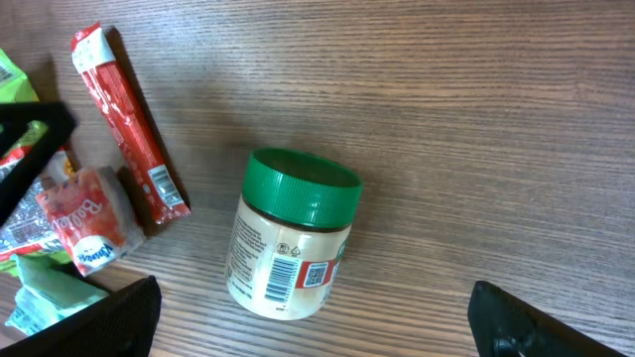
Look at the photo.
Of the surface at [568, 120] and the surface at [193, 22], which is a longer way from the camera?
the surface at [193, 22]
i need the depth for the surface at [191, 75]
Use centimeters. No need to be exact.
around 23 centimetres
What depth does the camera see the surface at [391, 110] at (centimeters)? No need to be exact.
around 20 centimetres
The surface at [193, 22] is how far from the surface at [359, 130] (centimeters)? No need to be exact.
around 14 centimetres
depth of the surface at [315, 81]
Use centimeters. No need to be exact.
around 21 centimetres
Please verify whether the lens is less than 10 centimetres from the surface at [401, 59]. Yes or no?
no
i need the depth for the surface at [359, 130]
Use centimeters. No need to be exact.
around 21 centimetres
